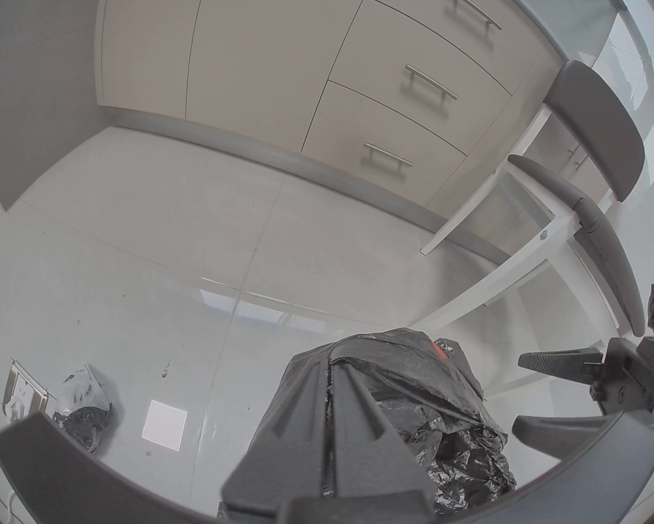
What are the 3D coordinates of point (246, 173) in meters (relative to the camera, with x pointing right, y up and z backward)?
(-0.251, 0.275, -0.602)

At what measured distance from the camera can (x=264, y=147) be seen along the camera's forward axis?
1.936ft

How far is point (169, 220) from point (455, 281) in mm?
893

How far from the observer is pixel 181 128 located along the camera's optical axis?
53.2 cm

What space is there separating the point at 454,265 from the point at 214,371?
84.0 cm

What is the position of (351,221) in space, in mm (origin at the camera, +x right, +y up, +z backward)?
(80, 128, -659)

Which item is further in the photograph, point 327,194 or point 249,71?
point 327,194

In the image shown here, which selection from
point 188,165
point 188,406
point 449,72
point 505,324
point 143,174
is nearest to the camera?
point 188,406

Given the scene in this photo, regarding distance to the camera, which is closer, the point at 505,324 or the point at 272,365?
the point at 272,365

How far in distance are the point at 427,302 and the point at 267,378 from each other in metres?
0.473

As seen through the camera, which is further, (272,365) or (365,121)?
(365,121)

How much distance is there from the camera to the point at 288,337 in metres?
0.384

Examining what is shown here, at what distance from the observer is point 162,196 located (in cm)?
43.7

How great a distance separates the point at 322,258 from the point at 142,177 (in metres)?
0.555

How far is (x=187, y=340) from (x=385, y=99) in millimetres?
673

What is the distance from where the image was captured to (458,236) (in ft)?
2.692

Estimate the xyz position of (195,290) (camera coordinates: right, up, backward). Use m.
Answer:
(-0.249, -0.057, -0.360)

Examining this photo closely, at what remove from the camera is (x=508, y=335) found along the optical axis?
25.68 inches

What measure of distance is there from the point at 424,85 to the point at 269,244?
21.58 inches

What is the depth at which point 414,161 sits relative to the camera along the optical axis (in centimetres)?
55.6

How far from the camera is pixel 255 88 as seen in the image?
1.378 ft

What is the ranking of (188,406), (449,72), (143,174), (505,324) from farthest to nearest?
(505,324), (143,174), (449,72), (188,406)

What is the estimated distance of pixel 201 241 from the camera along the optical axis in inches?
16.51
